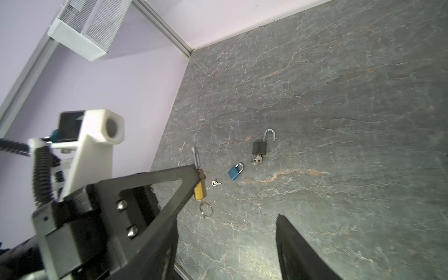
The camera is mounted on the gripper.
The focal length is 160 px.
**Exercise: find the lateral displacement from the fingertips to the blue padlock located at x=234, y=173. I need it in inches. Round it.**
1 in to the right, more or less.

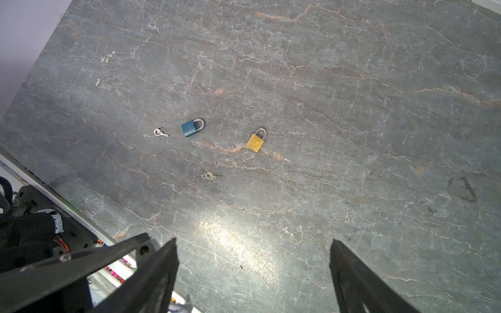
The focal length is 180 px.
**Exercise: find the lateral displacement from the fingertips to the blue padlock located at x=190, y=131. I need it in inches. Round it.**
5 in to the left, more or less.

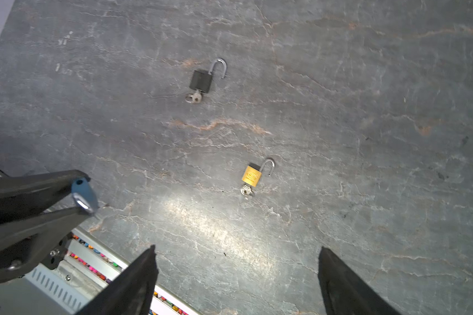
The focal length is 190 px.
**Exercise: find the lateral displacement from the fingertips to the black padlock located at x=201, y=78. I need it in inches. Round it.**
2 in to the left, more or less.

